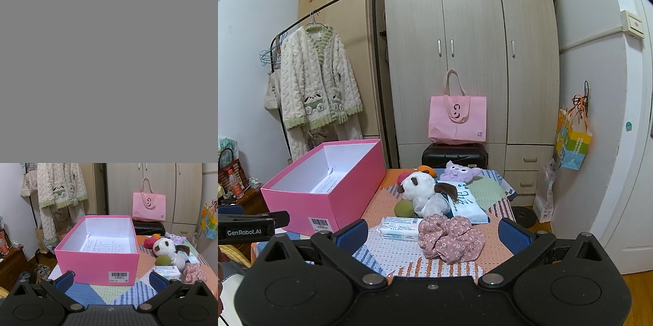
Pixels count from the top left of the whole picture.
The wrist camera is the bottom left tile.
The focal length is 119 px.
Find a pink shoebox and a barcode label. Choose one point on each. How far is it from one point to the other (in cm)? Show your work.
Pink shoebox: pixel (98, 265), depth ≈ 27.0 cm
Barcode label: pixel (119, 276), depth ≈ 28.2 cm
Gap across the image ≈ 5.9 cm
Depth gap = 28.2 - 27.0 = 1.2 cm
Total distance = √(gap across the image² + depth gap²) = √(5.9² + 1.2²) = 6.0 cm
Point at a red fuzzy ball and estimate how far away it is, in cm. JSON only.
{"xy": [148, 242], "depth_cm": 44.2}
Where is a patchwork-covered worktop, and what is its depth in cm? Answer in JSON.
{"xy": [93, 294], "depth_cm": 28.2}
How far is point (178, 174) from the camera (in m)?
0.876
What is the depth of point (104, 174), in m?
1.109
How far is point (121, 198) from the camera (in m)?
1.103
